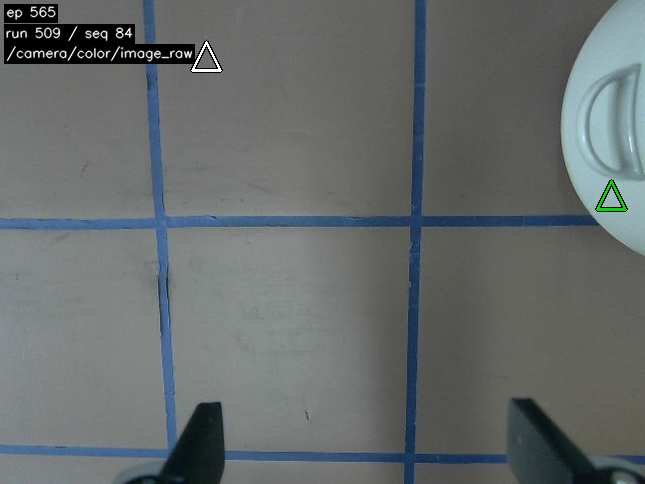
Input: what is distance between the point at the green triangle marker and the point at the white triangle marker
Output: 34.6cm.
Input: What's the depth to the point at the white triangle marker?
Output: 41.5cm.
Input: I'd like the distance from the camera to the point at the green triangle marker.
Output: 32.7cm.
